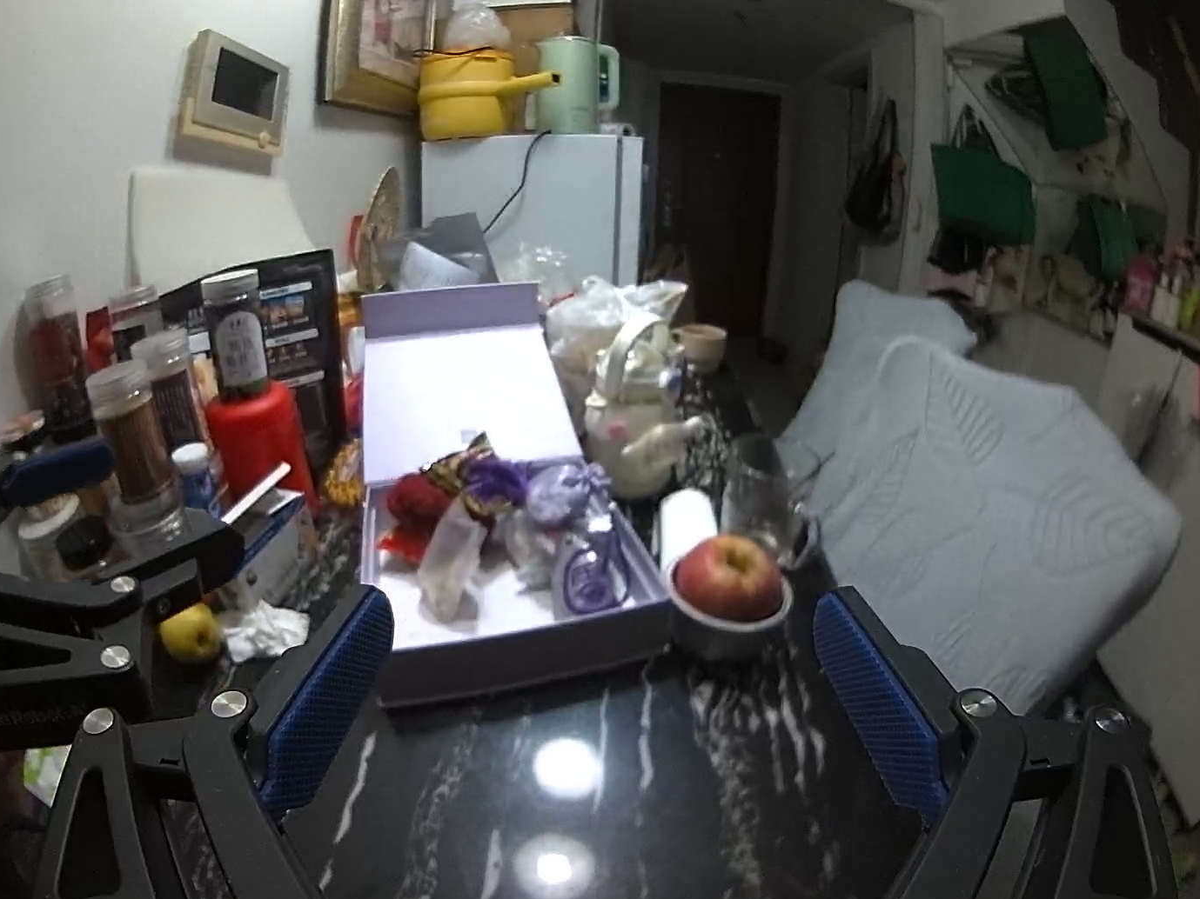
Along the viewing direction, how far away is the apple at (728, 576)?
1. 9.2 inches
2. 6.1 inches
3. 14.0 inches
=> 3
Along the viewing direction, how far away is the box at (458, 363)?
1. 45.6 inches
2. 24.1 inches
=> 2
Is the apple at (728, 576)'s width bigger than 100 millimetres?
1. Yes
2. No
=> 2
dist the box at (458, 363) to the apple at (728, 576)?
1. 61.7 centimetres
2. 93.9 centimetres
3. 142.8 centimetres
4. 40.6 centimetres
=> 4
